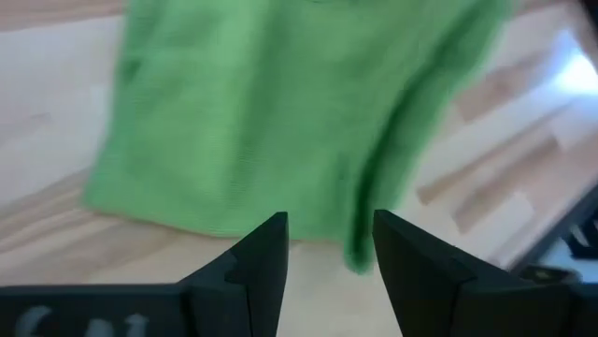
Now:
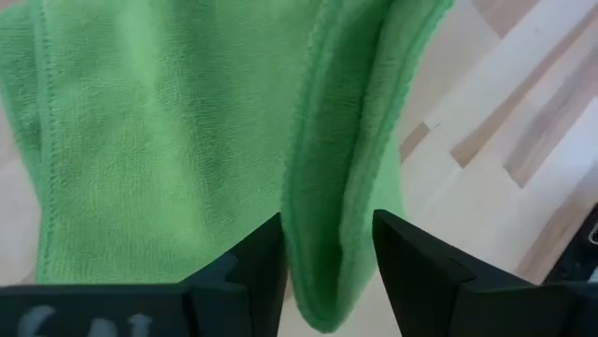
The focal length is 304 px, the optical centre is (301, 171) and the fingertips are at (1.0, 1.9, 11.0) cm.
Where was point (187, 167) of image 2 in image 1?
[229, 134]
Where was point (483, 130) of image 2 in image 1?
[442, 183]
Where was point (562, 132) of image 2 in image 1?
[495, 205]
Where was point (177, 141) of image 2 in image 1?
[228, 115]
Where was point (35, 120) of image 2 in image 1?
[136, 59]
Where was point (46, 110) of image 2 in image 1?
[148, 56]
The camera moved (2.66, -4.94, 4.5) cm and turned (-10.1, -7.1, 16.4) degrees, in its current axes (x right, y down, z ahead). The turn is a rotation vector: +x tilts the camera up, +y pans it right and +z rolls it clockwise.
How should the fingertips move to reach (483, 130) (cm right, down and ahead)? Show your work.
Same point in image 1: (442, 183)
Lens distortion: small
Without the rotation = (442, 183) rotated by (10.1, 7.1, -16.4) degrees = (483, 79)
Shift in y = 79 - 130 = -51 px
Pixels from centre = 79 - 171 = -92 px
Depth = (focal length * move down - pixels from centre * move ahead) / shift = (304 * (-4.94) - (-92) * 4.5) / (-51) = (-1501.76 - (-414)) / (-51) = -1087.76 / (-51) = 21.3 cm
Right of the camera = (x - centre x) * depth / focal length = (483 - 301) * 21.3 / 304 = 12.8 cm
Down from the camera = (y - centre y) * depth / focal length = (130 - 171) * 21.3 / 304 = -2.9 cm
Offset = (right, down, depth) - fingertips = (12.8, -2.9, 21.3) - (1.0, 1.9, 11.0) = (11.8, -4.8, 10.3) cm
Would closing now pinch that exact spot? no
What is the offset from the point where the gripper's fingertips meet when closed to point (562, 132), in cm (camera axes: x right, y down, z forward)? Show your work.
Same point in image 1: (495, 205)
Lens distortion: small
Without the rotation = (495, 205) rotated by (10.1, 7.1, -16.4) degrees = (549, 85)
Shift in y = 85 - 132 = -47 px
Pixels from centre = 85 - 171 = -86 px
Depth = (focal length * move down - pixels from centre * move ahead) / shift = (304 * (-4.94) - (-86) * 4.5) / (-47) = (-1501.76 - (-387)) / (-47) = -1114.76 / (-47) = 23.7 cm
Right of the camera: about 20.6 cm
Down from the camera: about -3.1 cm
Offset = (right, down, depth) - fingertips = (20.6, -3.1, 23.7) - (1.0, 1.9, 11.0) = (19.6, -5.0, 12.7) cm
Would closing now pinch that exact spot? no
